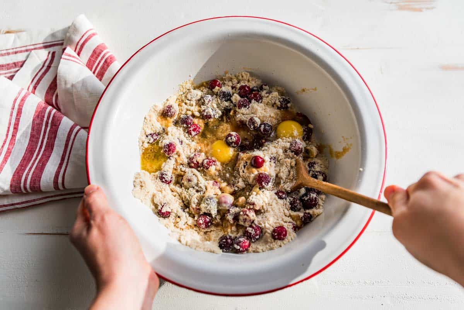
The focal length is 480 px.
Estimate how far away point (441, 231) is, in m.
0.488
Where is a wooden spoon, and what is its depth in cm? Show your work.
Location: (336, 190)
Edge pixels: (296, 174), (391, 212)
Size in pixels = √((391 - 296)² + (212 - 174)²) = 102 px
Actual size ≈ 12.7 cm
Depth = focal length × actual size / size in pixels = 480 × 12.7 / 102 = 59.8 cm
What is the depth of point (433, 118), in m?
0.757
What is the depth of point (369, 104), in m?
0.611
